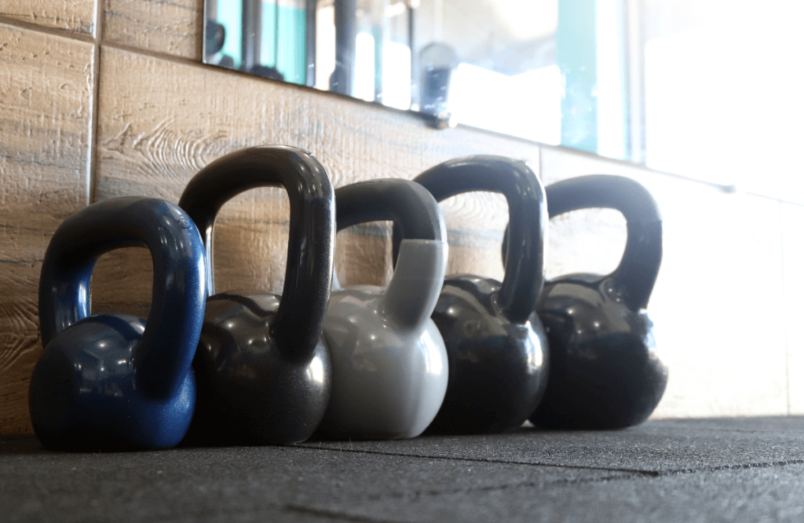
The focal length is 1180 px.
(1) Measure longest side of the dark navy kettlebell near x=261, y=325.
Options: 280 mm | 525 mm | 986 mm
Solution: 280 mm
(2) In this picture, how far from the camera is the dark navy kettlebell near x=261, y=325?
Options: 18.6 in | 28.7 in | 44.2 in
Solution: 44.2 in
